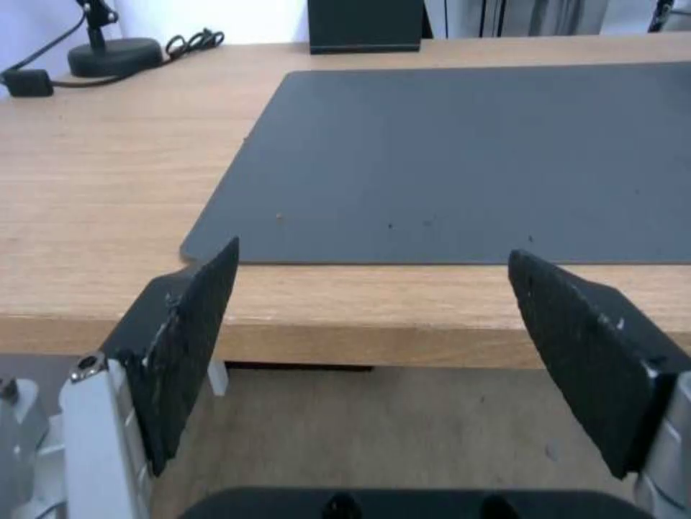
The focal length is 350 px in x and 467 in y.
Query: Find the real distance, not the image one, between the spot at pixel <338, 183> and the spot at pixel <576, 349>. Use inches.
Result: 8.3 inches.
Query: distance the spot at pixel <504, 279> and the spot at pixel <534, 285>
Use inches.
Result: 3.8 inches.
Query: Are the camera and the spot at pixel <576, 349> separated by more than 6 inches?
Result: Nope.
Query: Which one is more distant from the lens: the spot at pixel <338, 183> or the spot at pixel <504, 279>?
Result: The spot at pixel <338, 183>.
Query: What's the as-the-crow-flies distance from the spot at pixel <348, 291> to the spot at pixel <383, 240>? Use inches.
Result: 1.7 inches.
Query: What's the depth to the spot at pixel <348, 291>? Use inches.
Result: 7.8 inches.
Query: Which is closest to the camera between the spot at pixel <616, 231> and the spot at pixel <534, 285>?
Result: The spot at pixel <534, 285>.
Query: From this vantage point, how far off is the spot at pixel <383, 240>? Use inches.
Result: 8.9 inches.
